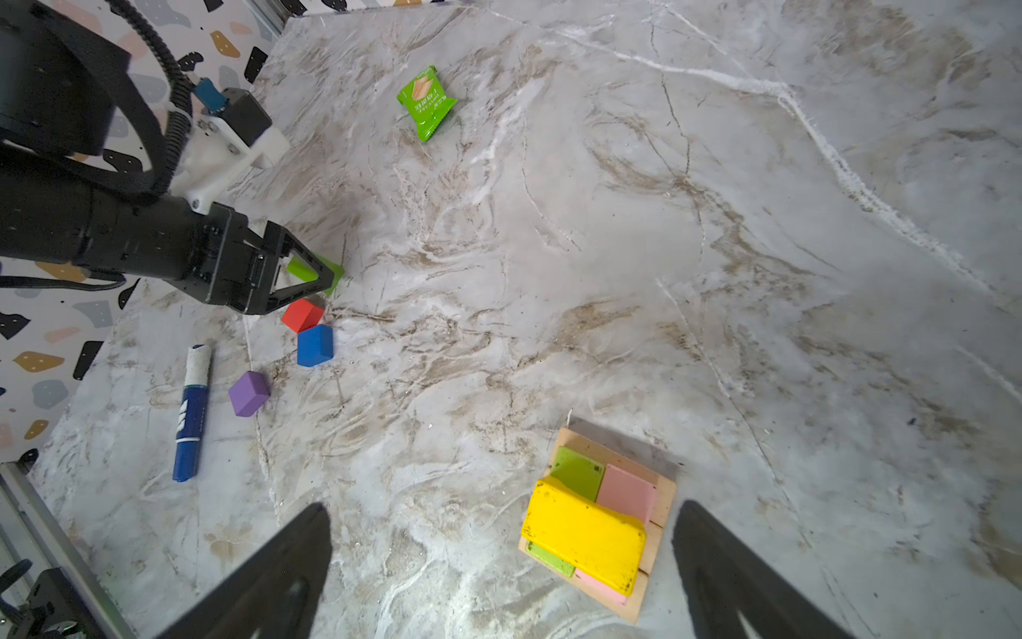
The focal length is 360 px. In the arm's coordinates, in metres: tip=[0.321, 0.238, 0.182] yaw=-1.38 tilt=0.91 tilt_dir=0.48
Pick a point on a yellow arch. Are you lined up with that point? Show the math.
Yellow arch: pixel (583, 539)
Going straight down, the gripper lands at: (570, 496)
Gap right in the image ≈ 0.006 m
Gap up in the image ≈ -0.018 m
Image right, in the arm's axes = (cos(yaw), sin(yaw)) = (cos(-1.38), sin(-1.38)) = (0.190, -0.982)
Image up, in the arm's axes = (-sin(yaw), cos(yaw)) = (0.982, 0.190)
Move = gap right × image right + gap up × image up = 0.006 × (0.190, -0.982) + (-0.018) × (0.982, 0.190) = (-0.017, -0.009) m
New position = tip + move = (0.321, 0.238) + (-0.017, -0.009) = (0.304, 0.229) m
Distance to move = √((-0.017)² + (-0.009)²) = 0.019 m
Lined up (within 0.02 m)? 0.019 < 0.02, so yes
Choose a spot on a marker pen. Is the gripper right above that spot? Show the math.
Marker pen: pixel (190, 411)
Going straight down, the gripper lands at: (570, 496)
Gap right in the image ≈ -0.388 m
Gap up in the image ≈ 0.067 m
Image right, in the arm's axes = (cos(yaw), sin(yaw)) = (cos(-1.38), sin(-1.38)) = (0.190, -0.982)
Image up, in the arm's axes = (-sin(yaw), cos(yaw)) = (0.982, 0.190)
Move = gap right × image right + gap up × image up = -0.388 × (0.190, -0.982) + 0.067 × (0.982, 0.190) = (-0.008, 0.394) m
New position = tip + move = (0.321, 0.238) + (-0.008, 0.394) = (0.313, 0.632) m
Distance to move = √((-0.008)² + 0.394²) = 0.394 m
Lined up (within 0.02 m)? 0.394 ≥ 0.02, so no
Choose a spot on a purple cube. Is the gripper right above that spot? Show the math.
Purple cube: pixel (249, 393)
Going straight down, the gripper lands at: (570, 496)
Gap right in the image ≈ -0.310 m
Gap up in the image ≈ 0.079 m
Image right, in the arm's axes = (cos(yaw), sin(yaw)) = (cos(-1.38), sin(-1.38)) = (0.190, -0.982)
Image up, in the arm's axes = (-sin(yaw), cos(yaw)) = (0.982, 0.190)
Move = gap right × image right + gap up × image up = -0.310 × (0.190, -0.982) + 0.079 × (0.982, 0.190) = (0.019, 0.319) m
New position = tip + move = (0.321, 0.238) + (0.019, 0.319) = (0.340, 0.557) m
Distance to move = √(0.019² + 0.319²) = 0.320 m
Lined up (within 0.02 m)? 0.320 ≥ 0.02, so no
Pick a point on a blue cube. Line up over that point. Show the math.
Blue cube: pixel (315, 345)
Going straight down, the gripper lands at: (570, 496)
Gap right in the image ≈ -0.236 m
Gap up in the image ≈ 0.115 m
Image right, in the arm's axes = (cos(yaw), sin(yaw)) = (cos(-1.38), sin(-1.38)) = (0.190, -0.982)
Image up, in the arm's axes = (-sin(yaw), cos(yaw)) = (0.982, 0.190)
Move = gap right × image right + gap up × image up = -0.236 × (0.190, -0.982) + 0.115 × (0.982, 0.190) = (0.068, 0.254) m
New position = tip + move = (0.321, 0.238) + (0.068, 0.254) = (0.389, 0.492) m
Distance to move = √(0.068² + 0.254²) = 0.263 m
Lined up to begin with (within 0.02 m)? 0.263 ≥ 0.02, so no
